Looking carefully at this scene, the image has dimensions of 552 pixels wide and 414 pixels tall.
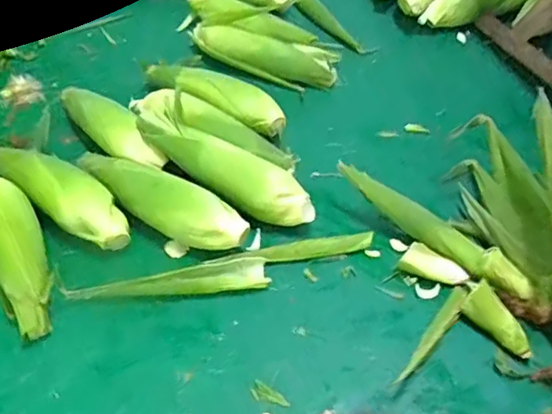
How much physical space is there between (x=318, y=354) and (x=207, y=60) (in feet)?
1.780

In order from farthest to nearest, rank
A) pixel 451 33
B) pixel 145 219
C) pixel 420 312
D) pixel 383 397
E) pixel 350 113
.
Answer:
pixel 451 33 → pixel 350 113 → pixel 145 219 → pixel 420 312 → pixel 383 397

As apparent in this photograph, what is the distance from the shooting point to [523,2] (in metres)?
0.950

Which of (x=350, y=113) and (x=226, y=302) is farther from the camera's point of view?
(x=350, y=113)

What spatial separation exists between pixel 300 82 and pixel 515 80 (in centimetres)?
33.8

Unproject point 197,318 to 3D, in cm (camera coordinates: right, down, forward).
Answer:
(-8.3, 11.8, 61.0)

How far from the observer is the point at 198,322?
23.87 inches

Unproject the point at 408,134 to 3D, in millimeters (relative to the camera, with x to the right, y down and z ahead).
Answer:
(187, -103, 814)

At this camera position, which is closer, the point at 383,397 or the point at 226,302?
the point at 383,397

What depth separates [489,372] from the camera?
564mm

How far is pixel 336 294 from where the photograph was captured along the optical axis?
0.627 meters

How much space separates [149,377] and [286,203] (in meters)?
0.238

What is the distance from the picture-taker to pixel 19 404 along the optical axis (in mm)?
545

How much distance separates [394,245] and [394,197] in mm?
56

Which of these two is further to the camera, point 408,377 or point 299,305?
point 299,305

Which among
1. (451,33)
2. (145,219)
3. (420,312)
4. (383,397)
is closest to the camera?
(383,397)

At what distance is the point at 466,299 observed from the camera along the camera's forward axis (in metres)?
0.594

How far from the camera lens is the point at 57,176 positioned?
672 mm

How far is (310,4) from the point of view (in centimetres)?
103.1

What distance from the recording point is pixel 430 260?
2.102 ft

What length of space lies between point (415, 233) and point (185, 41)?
0.563 metres

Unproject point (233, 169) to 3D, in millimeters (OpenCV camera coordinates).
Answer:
(-51, -45, 689)

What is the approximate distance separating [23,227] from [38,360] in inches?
5.88
